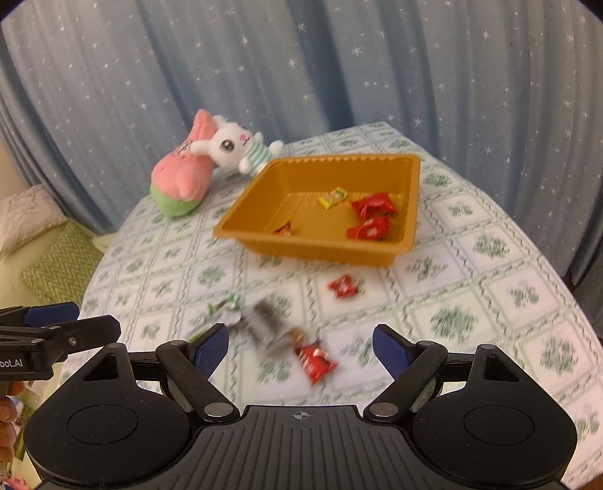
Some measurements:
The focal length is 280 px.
Let me know the depth of point (x=297, y=315).
Answer:
33.7 cm
Give me the range from the camera to point (x=210, y=455).
Answer:
4.2 cm
What's the depth to point (x=356, y=442)?
Answer:
4.7 cm
Judging from the image, how far is point (x=210, y=455) from point (x=297, y=315)?
Answer:
29.7 cm
From the camera's point of view, is point (x=163, y=183) or point (x=254, y=131) farther away?
Answer:
Point (x=254, y=131)
